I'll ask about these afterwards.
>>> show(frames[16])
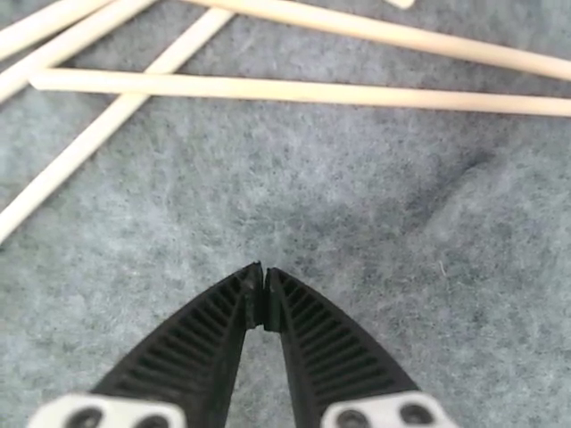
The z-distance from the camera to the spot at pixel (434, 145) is 5.3 in.
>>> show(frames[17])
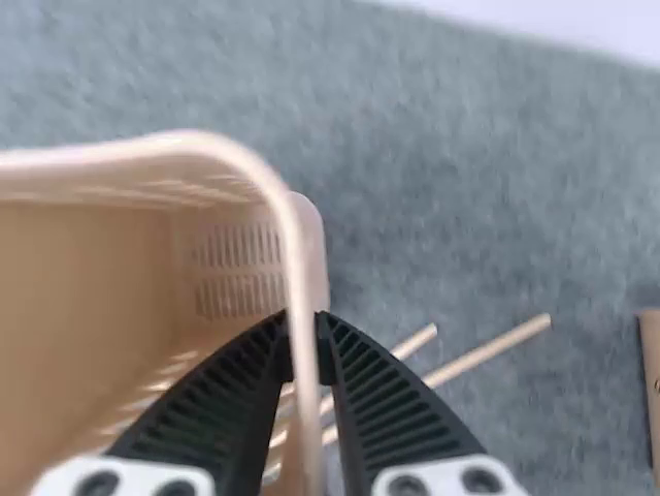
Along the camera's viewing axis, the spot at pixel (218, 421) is 3.5 in out.
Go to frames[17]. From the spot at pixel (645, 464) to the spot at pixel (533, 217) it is 5.4 in.
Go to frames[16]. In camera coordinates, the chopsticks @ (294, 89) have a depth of 4.8 in.
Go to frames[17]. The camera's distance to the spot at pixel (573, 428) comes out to 9.3 in.
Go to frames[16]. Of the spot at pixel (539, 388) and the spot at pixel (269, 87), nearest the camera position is the spot at pixel (269, 87).
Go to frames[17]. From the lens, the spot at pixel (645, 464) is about 9.3 in away.
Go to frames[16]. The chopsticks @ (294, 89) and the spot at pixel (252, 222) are 1.7 in apart.
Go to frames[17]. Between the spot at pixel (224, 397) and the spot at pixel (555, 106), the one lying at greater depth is the spot at pixel (555, 106).
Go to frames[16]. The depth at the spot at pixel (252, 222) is 5.1 in.
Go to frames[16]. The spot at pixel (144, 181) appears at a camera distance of 4.9 in.
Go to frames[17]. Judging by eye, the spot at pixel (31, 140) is 10.1 in from the camera.
